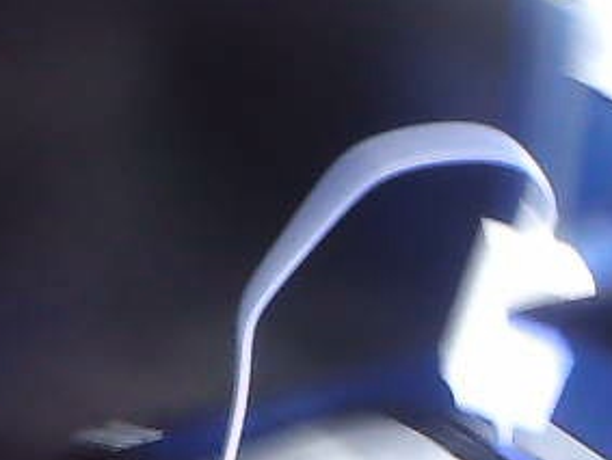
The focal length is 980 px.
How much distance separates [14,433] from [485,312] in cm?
29.7

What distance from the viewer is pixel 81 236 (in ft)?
1.837

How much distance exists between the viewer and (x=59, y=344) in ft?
1.905

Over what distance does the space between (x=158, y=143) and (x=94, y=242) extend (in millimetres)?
65

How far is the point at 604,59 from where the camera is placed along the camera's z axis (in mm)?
902

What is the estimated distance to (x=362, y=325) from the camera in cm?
68.9

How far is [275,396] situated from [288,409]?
0.206 meters

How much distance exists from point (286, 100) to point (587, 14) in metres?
0.440

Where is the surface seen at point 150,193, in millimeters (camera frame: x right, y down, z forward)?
(-87, -21, 570)

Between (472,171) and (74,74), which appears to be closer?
(74,74)

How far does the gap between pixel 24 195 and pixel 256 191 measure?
134mm

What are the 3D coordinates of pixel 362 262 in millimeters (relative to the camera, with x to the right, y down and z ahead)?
(38, 22, 667)

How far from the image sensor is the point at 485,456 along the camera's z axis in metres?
0.884

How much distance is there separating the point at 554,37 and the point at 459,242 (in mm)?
304

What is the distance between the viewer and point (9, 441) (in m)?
0.590

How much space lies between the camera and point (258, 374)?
2.166 feet

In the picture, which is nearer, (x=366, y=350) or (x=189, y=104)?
(x=189, y=104)

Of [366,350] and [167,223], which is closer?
[167,223]

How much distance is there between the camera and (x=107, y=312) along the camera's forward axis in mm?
587

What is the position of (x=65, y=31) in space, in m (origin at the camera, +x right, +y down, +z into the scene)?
(-0.121, -0.101, 0.510)

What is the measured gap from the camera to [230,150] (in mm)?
584
